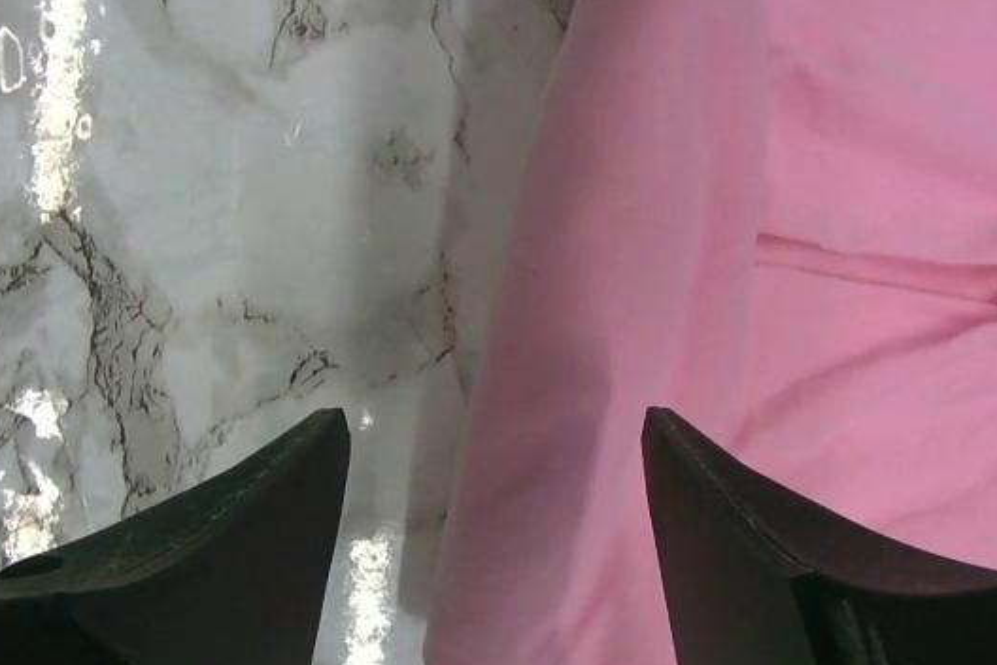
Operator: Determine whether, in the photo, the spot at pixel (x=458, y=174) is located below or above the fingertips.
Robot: Above
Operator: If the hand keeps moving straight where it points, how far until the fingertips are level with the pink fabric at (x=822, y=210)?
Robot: Roughly 10.5 centimeters
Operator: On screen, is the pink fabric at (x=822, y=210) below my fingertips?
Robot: No
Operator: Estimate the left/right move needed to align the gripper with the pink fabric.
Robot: 10.6 centimeters right
